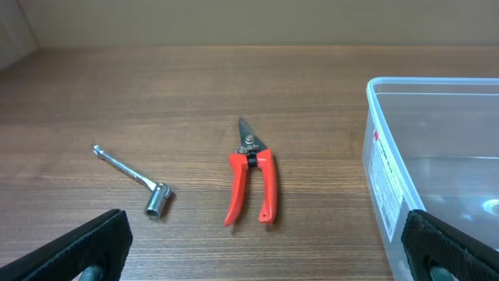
How far must you still advance to be level with the red pliers? Tell me briefly.
Around 8.5 inches forward.
If the hand keeps moving straight where it points, how far until the fingertips are level with the printed label? Tell me briefly.
Approx. 4.4 inches.
Horizontal alignment with the printed label requires moving which way, left or right? Tell me briefly.
I'd say right.
